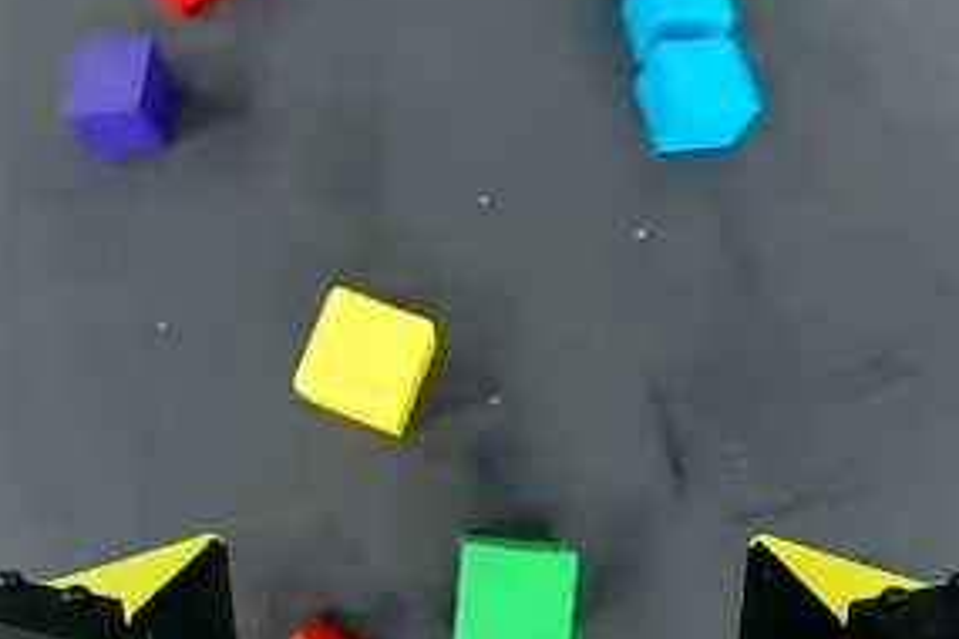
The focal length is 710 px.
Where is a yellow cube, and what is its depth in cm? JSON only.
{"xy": [368, 354], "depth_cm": 18.6}
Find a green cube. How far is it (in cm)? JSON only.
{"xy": [509, 590], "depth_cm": 17.1}
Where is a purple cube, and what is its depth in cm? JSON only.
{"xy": [122, 95], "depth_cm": 19.9}
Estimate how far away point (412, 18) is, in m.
0.25
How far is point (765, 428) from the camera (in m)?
0.22
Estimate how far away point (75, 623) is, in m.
0.06
